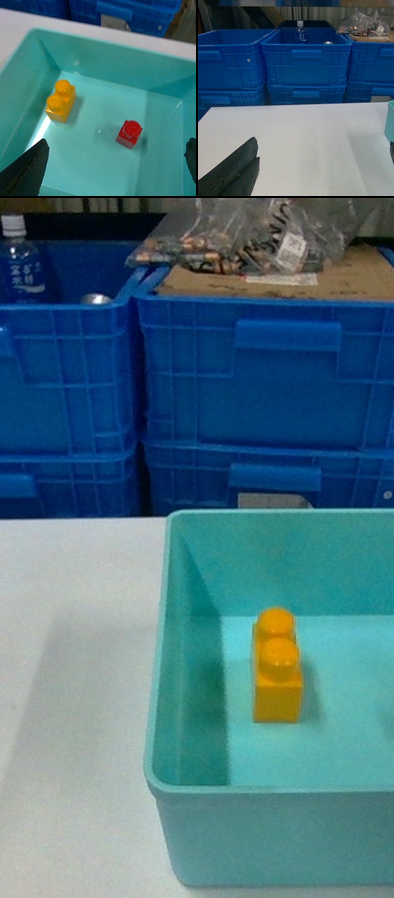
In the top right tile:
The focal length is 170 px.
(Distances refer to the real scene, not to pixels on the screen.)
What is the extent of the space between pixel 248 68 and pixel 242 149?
518 millimetres

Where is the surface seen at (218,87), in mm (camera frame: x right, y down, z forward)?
(-275, -38, 617)

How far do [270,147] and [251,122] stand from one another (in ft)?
0.444

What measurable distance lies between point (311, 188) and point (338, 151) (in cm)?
12.3

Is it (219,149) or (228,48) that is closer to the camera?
(219,149)

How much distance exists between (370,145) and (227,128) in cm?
41.7

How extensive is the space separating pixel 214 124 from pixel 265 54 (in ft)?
0.926

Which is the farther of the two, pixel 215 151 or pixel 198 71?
pixel 198 71

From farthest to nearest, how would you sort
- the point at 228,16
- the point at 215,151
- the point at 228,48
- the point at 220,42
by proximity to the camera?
the point at 228,16 > the point at 220,42 > the point at 228,48 > the point at 215,151

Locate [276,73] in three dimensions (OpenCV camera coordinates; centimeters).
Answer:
(-6.8, -9.1, 62.2)

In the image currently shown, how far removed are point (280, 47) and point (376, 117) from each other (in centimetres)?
39.9

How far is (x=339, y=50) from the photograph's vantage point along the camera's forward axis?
56.0 cm

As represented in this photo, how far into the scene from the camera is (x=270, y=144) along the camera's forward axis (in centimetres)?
44.6

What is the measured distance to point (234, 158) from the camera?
8.1 centimetres

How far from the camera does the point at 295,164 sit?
15.04 inches

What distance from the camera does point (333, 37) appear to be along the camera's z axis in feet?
2.953

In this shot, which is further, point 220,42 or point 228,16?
point 228,16

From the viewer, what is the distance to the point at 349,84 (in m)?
0.663

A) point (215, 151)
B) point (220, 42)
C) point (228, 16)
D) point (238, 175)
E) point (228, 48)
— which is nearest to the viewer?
point (238, 175)

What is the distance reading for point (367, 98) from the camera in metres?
0.684

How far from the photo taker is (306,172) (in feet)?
1.182

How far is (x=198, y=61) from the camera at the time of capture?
57.3 cm

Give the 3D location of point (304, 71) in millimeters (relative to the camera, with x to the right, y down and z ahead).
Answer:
(32, -96, 609)
